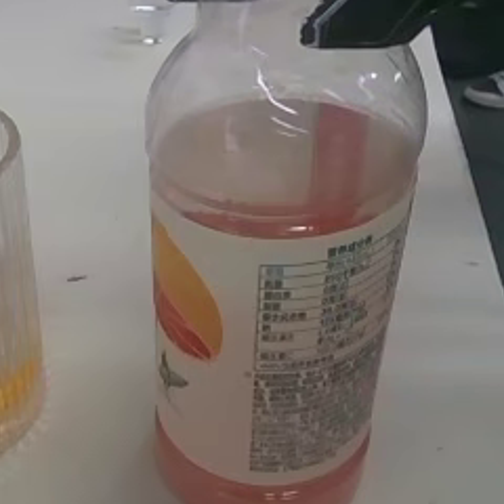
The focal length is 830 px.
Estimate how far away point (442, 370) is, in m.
0.279
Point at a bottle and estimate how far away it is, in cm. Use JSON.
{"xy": [284, 145], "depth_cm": 16.5}
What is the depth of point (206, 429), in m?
0.202
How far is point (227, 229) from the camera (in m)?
0.172
